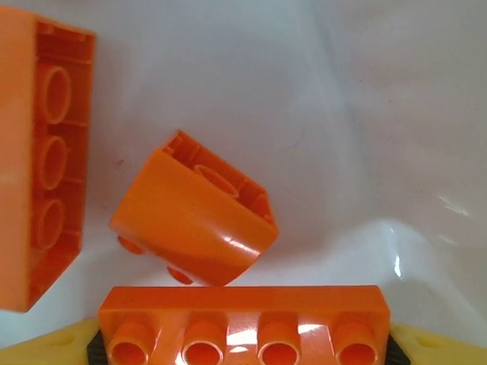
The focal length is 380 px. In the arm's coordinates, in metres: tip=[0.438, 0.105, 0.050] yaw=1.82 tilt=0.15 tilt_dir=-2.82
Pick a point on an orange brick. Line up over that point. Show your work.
Orange brick: pixel (243, 355)
Where the gripper would land: (248, 340)
Offset right in the picture ≈ -0.001 m
Offset up in the picture ≈ 0.004 m
Picture right, in the arm's axes = (cos(yaw), sin(yaw)) = (cos(1.82), sin(1.82)) = (-0.247, 0.969)
Picture up, in the arm's axes = (-sin(yaw), cos(yaw)) = (-0.969, -0.247)
Move = offset right × picture right + offset up × picture up = -0.001 × (-0.247, 0.969) + 0.004 × (-0.969, -0.247) = (-0.004, -0.002) m
Goal = tip + move = (0.438, 0.105) + (-0.004, -0.002) = (0.434, 0.103) m
Distance to move = √((-0.004)² + (-0.002)²) = 0.004 m
Lined up already (within 0.02 m)? 0.004 < 0.02, so yes
